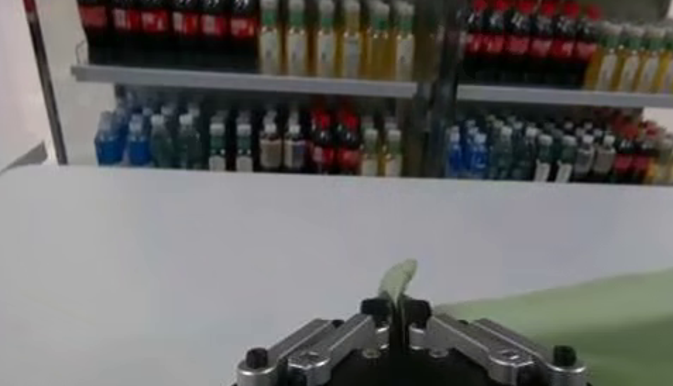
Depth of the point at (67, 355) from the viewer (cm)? 28.5 cm
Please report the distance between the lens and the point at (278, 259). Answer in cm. 38.2 cm
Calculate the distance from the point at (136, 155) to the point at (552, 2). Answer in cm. 125.4 cm
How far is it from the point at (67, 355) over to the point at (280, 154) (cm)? 107.9 cm
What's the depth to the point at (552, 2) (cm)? 129.0 cm
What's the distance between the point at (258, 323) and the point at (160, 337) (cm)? 6.1 cm
